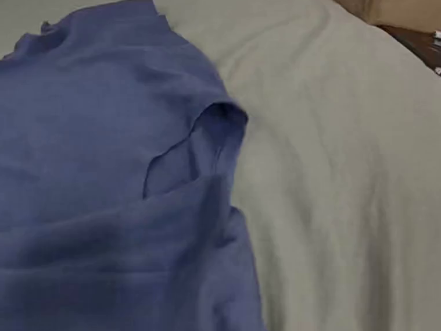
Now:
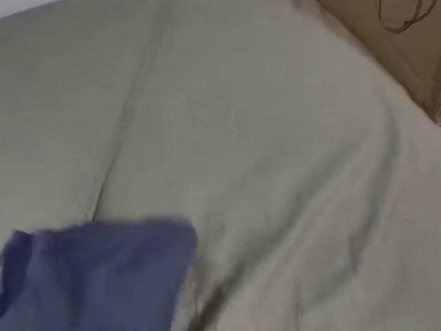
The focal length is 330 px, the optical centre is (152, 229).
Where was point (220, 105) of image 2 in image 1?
[198, 3]
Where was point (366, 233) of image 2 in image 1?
[302, 52]
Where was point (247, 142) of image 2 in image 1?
[216, 16]
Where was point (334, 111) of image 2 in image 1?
[281, 8]
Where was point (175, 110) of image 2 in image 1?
[165, 5]
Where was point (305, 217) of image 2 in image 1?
[257, 43]
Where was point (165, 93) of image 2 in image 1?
out of view
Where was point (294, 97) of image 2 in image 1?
[251, 1]
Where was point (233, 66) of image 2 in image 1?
out of view
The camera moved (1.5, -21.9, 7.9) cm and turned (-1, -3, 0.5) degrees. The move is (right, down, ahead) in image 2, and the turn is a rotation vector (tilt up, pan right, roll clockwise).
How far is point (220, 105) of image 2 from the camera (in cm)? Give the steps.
Match in image 1: (198, 3)
Lens distortion: too large to triangulate
Depth: about 33.8 cm
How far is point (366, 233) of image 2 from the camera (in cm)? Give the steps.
Match in image 1: (302, 52)
Lens distortion: too large to triangulate
Depth: about 23.6 cm
